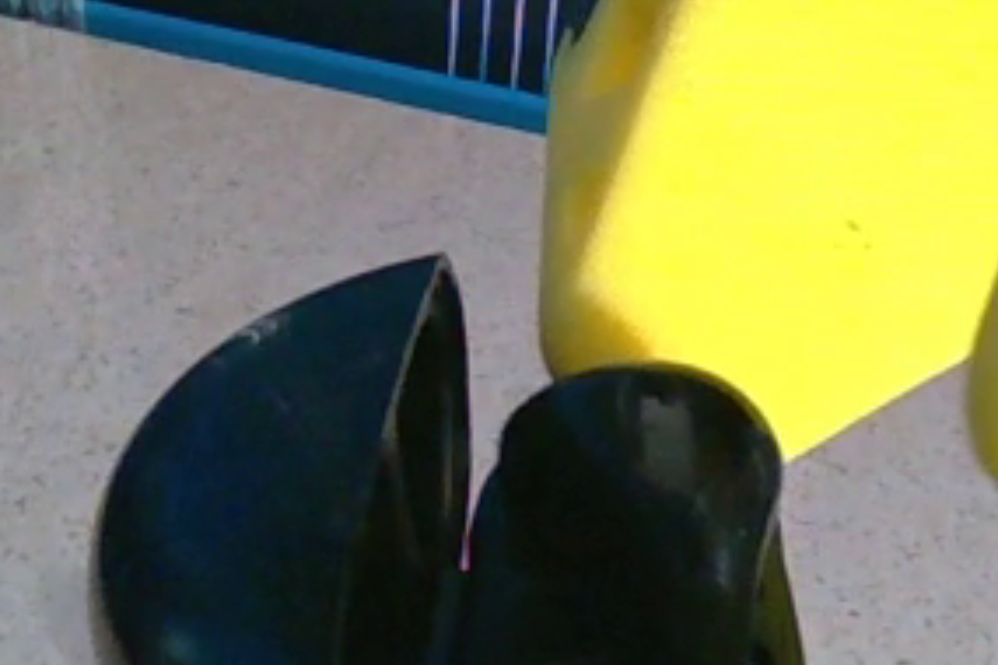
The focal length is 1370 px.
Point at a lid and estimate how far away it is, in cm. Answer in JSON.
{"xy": [281, 516], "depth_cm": 6.6}
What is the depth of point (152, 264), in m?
0.56
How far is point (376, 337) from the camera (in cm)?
7.9
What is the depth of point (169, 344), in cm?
51.6
